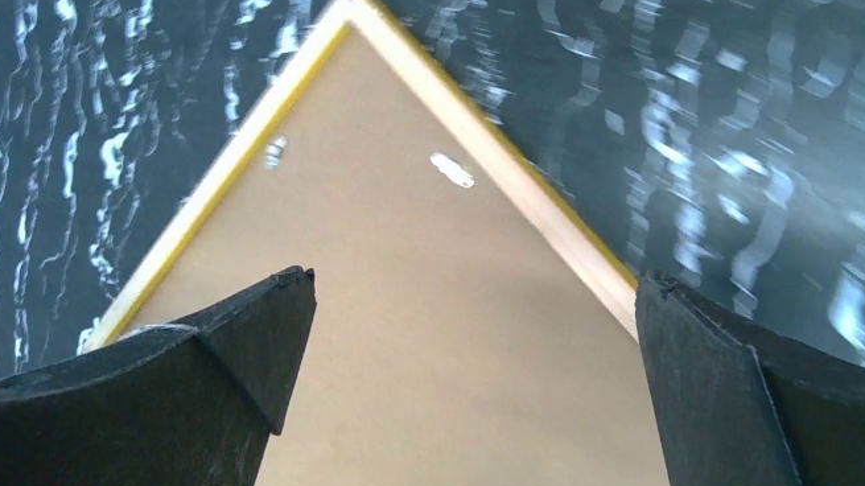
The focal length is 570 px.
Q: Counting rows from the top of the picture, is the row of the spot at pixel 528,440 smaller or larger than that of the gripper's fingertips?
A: larger
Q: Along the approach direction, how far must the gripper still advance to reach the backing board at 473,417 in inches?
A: 1.2 in
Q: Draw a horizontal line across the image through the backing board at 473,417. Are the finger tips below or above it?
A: above
